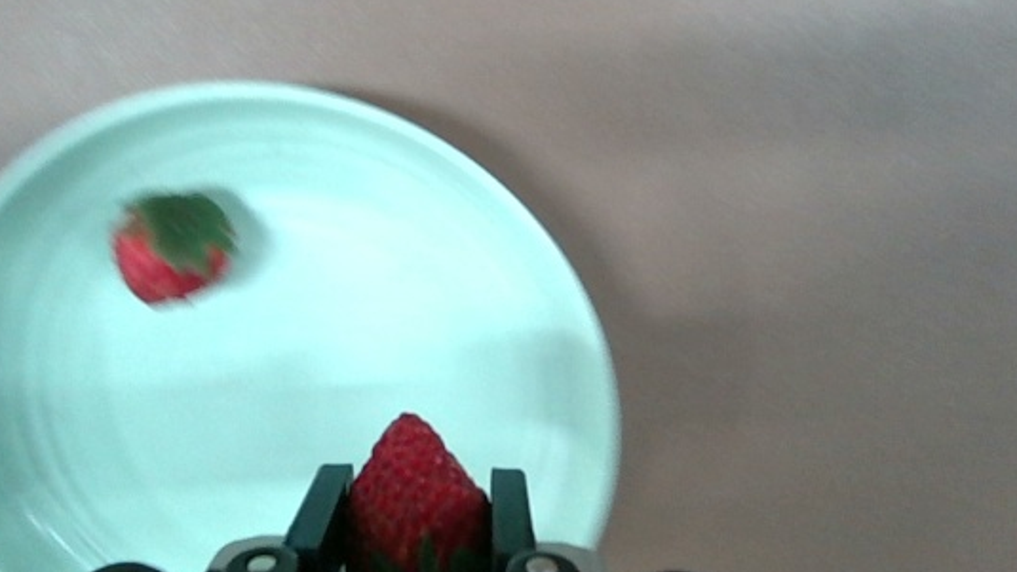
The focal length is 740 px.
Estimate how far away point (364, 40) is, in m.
0.209
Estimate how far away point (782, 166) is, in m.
0.214
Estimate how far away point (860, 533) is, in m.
0.241
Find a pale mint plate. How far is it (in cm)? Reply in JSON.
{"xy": [107, 430], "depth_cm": 23.7}
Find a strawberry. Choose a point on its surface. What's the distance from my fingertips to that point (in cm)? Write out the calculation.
Where the fingertips would meet: at (419, 537), depth ≈ 16.4 cm
Strawberry: at (415, 512), depth ≈ 13.8 cm
Ahead = object depth - fingertip depth = 13.8 - 16.4 = -2.6 cm
Right of the fingertips ≈ 0.1 cm
Down from the fingertips ≈ -1.5 cm
Distance = √(ahead² + right² + down²) = √((-2.6)² + 0.1² + (-1.5)²) = 3.0 cm
